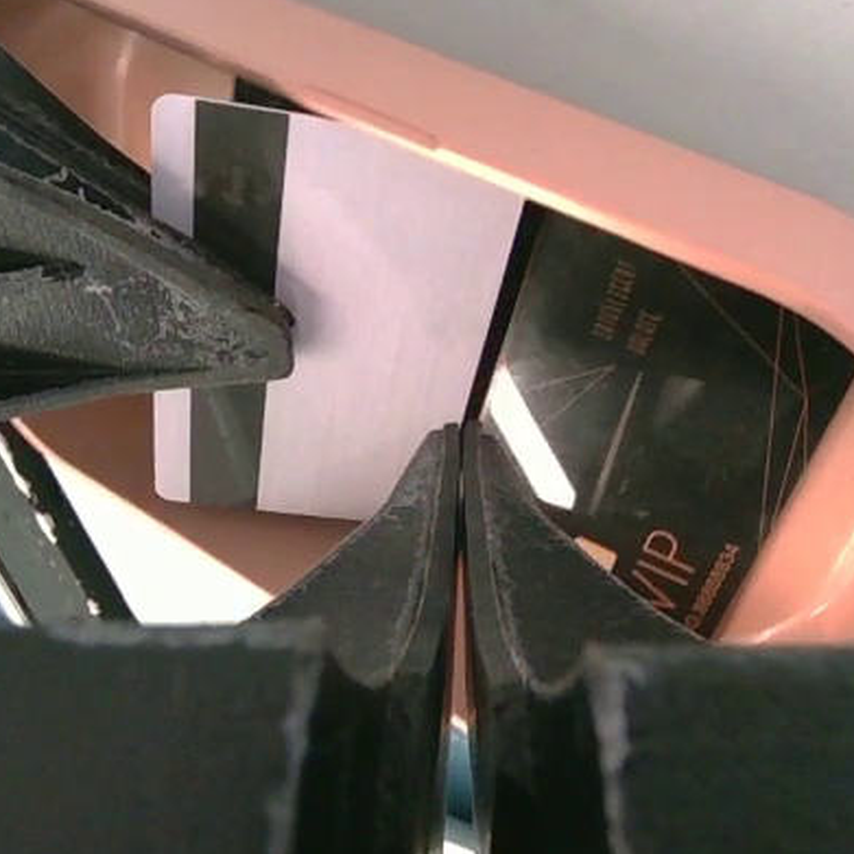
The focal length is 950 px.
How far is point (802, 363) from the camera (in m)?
0.15
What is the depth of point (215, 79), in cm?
18.9
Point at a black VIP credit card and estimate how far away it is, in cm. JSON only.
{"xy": [669, 383], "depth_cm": 15.7}
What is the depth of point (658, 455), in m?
0.16
